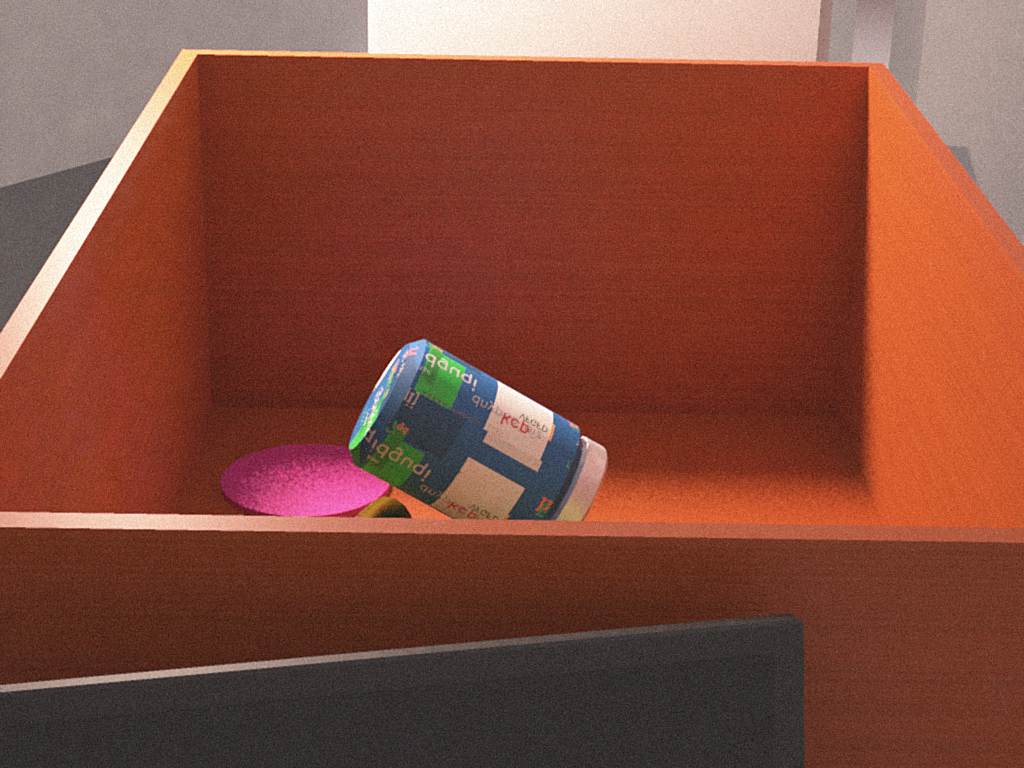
Input: Find the real distance, not the image one, between pixel <506, 371> and pixel <422, 181>. Roughly is fine.
Output: Roughly 13 centimeters.
Input: I'd like to know the distance between the coaster seen at <300, 482> and pixel <229, 406>. Roughly is fine.
Output: Roughly 12 centimeters.
Input: How far into the scene is the jar seen at <473, 443>, counting from the camera? Roughly is fine.
Output: Roughly 97 centimeters.
Input: Distance, pixel <406, 62> to the jar seen at <473, 443>? Roughly is fine.
Output: Roughly 26 centimeters.
Input: Find the depth of the coaster seen at <300, 482>. Roughly is fine.
Output: Roughly 109 centimeters.
